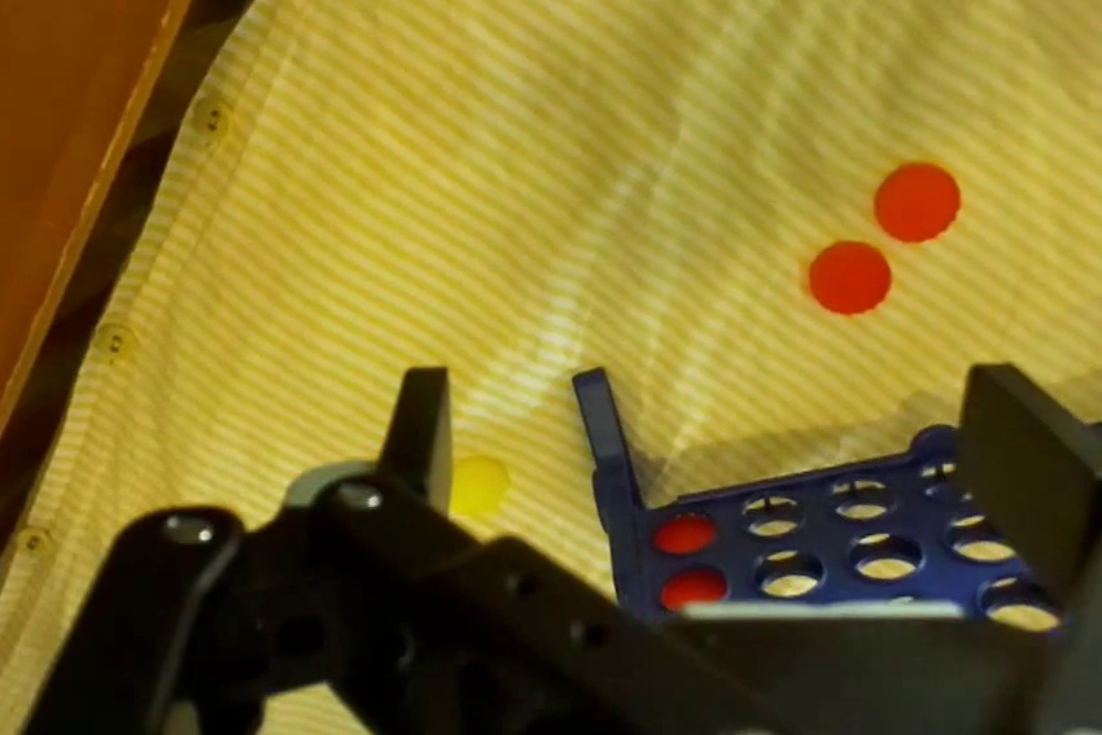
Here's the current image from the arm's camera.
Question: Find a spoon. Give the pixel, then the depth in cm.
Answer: I don't see the spoon anywhere in the frame.

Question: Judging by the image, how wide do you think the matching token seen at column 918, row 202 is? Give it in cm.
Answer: about 3.4 cm

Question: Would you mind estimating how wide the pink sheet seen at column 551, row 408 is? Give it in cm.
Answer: I don't see the pink sheet anywhere in the frame.

